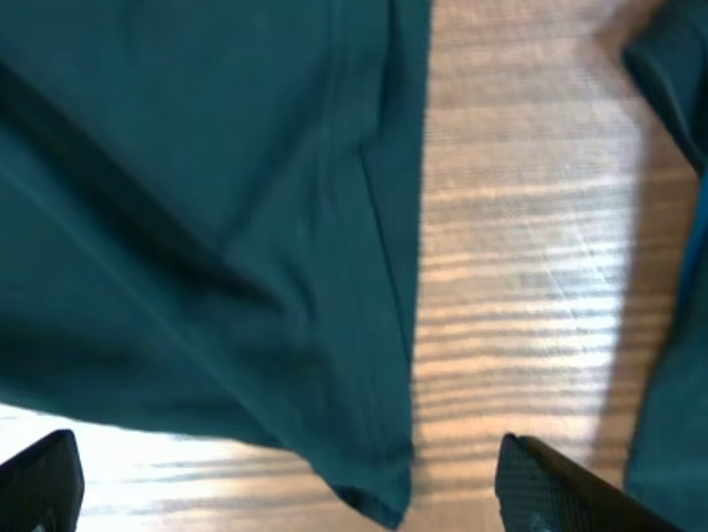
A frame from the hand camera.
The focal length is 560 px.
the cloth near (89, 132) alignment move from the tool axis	81 mm left; 25 mm up
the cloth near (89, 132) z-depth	211 mm
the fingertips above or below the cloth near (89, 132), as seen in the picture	below
